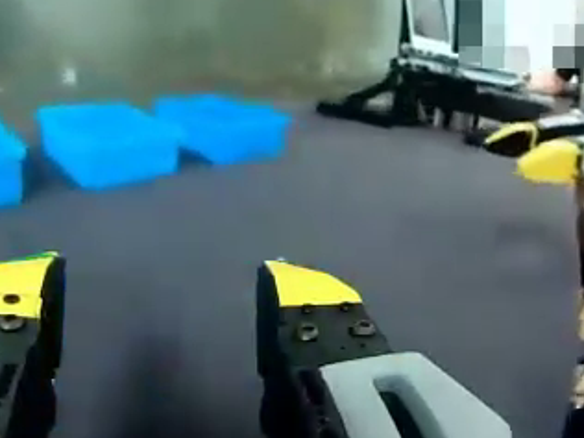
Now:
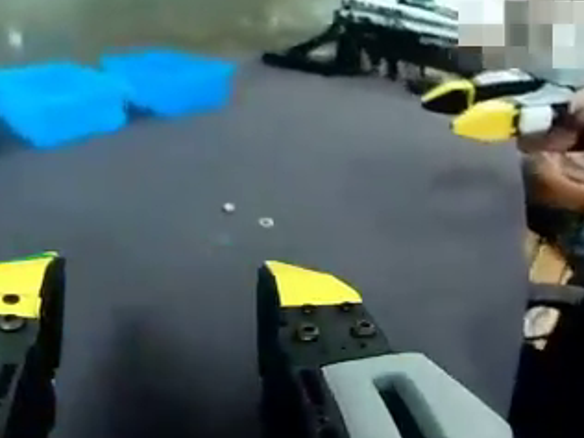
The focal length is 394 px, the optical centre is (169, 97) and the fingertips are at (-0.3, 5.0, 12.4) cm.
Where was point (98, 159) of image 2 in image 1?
[147, 204]
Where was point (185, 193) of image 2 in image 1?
[233, 243]
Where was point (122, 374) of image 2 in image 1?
[136, 393]
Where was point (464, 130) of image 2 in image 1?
[527, 171]
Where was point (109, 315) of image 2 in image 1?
[131, 341]
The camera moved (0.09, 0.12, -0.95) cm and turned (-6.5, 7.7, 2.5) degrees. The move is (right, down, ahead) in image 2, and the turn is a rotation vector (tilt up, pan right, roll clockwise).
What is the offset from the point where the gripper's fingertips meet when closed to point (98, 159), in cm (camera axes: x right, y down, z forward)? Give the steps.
Match in image 1: (147, 204)
Lens distortion: small
With the camera's turn undone = (147, 204) rotated by (6.5, -7.7, -2.5) degrees = (98, 160)
Shift in y = 160 - 159 = 1 px, too small to triangulate
Depth by eye ≈ 35.8 cm
Right of the camera ≈ -6.5 cm
Down from the camera ≈ 5.8 cm
Offset = (right, down, depth) - fingertips = (-6.5, 5.8, 35.8) - (-0.3, 5.0, 12.4) = (-6.2, 0.8, 23.4) cm
Between the fingers? no
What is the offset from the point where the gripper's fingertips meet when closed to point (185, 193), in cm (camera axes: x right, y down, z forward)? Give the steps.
Match in image 1: (233, 243)
Lens distortion: small
With the camera's turn undone = (233, 243) rotated by (6.5, -7.7, -2.5) degrees = (183, 191)
Shift in x = 183 - 185 = -2 px, too small to triangulate
Depth by eye ≈ 30.4 cm
Right of the camera ≈ 1.3 cm
Down from the camera ≈ 7.6 cm
Offset = (right, down, depth) - fingertips = (1.3, 7.6, 30.4) - (-0.3, 5.0, 12.4) = (1.6, 2.6, 18.0) cm
Between the fingers? no
